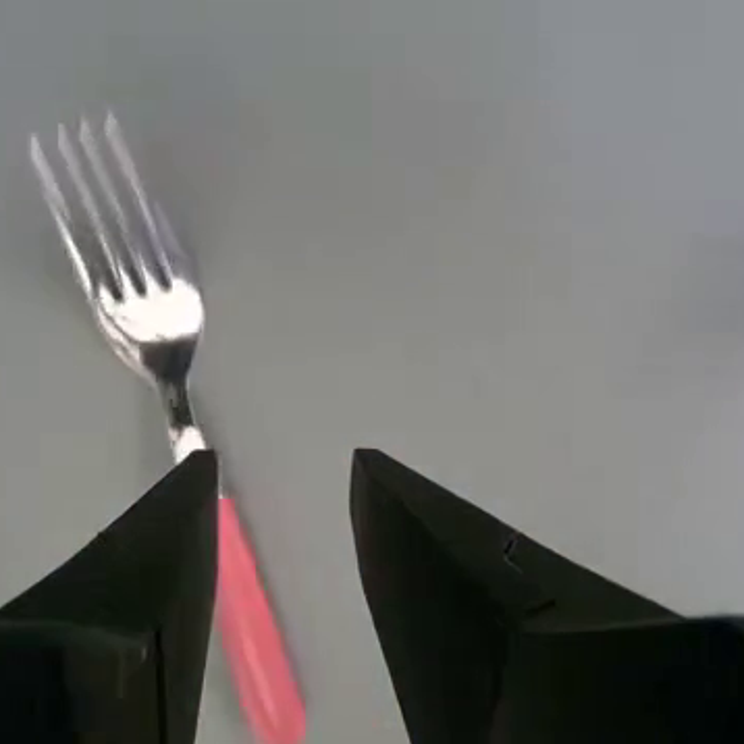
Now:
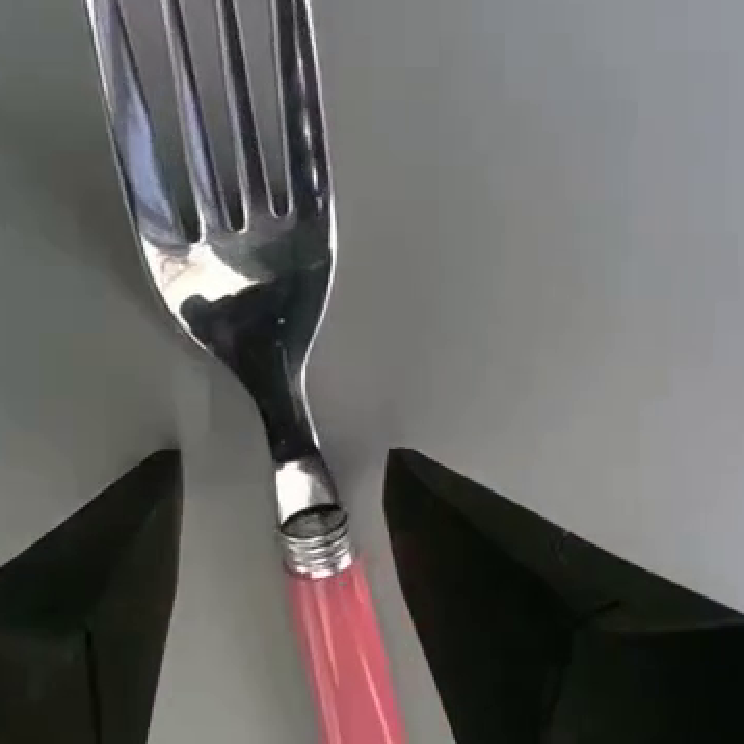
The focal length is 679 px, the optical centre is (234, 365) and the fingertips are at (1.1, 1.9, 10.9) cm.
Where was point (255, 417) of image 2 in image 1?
[162, 405]
